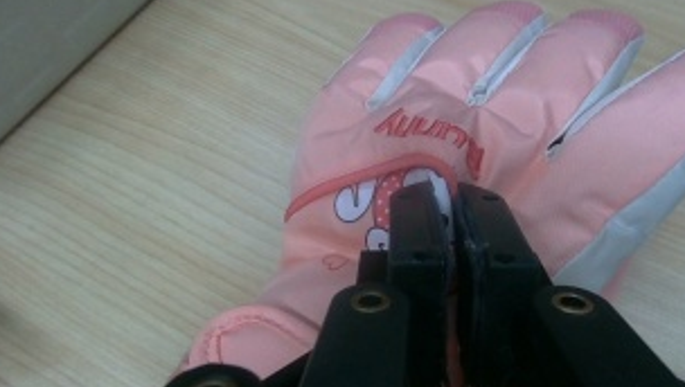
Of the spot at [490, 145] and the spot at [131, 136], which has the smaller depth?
the spot at [490, 145]
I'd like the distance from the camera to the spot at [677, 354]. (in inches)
about 6.5 inches
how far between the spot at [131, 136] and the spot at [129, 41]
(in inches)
about 2.6 inches
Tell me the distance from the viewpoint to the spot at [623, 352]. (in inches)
about 2.3 inches
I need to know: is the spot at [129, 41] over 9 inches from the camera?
yes
